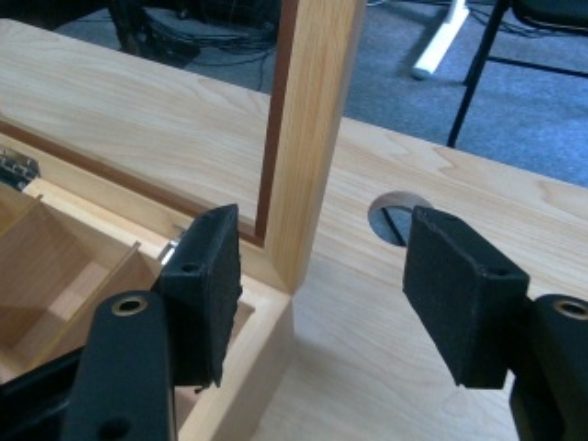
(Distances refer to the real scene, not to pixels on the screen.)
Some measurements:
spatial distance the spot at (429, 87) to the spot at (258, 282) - 1.334 meters
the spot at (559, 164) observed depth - 1.115 meters
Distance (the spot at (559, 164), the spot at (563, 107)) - 0.259 meters
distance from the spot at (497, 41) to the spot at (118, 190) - 1.670 meters
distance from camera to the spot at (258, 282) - 0.179 meters
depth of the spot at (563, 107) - 1.251 meters
